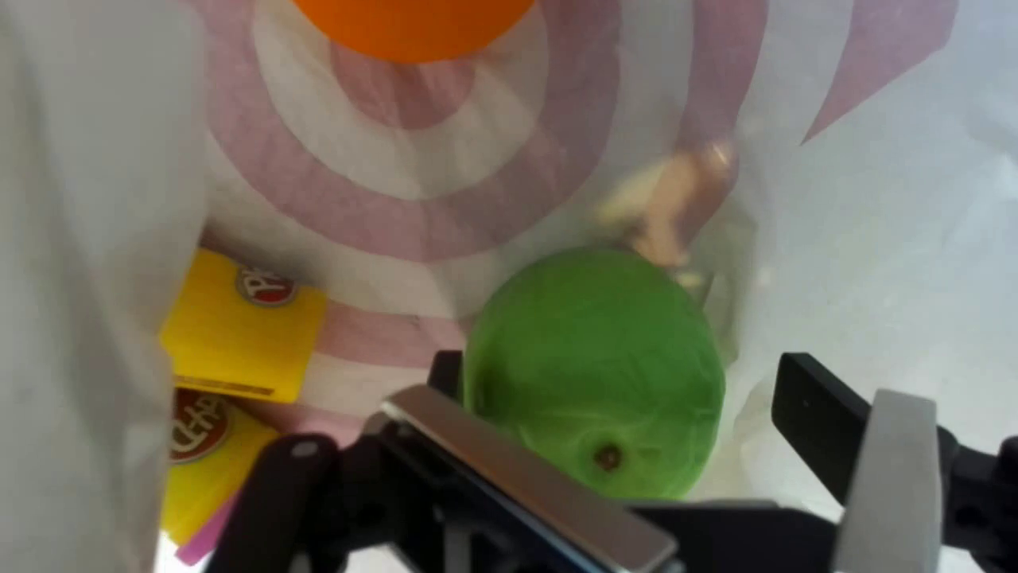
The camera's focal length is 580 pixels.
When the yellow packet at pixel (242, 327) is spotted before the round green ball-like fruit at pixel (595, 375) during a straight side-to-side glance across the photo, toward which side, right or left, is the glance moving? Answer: right
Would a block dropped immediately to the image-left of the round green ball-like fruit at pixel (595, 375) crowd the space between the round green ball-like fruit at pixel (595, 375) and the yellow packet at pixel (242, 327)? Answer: yes
